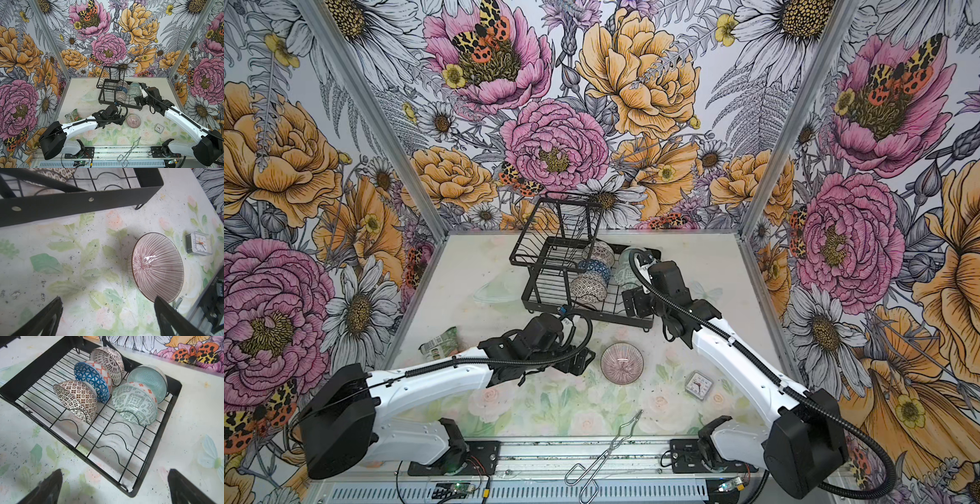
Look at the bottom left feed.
Operator: Width of the grey-green patterned bowl at pixel (x=134, y=405) please. (Unit: cm) Tell me briefly.
Robot: The width of the grey-green patterned bowl at pixel (x=134, y=405) is 11.5 centimeters.
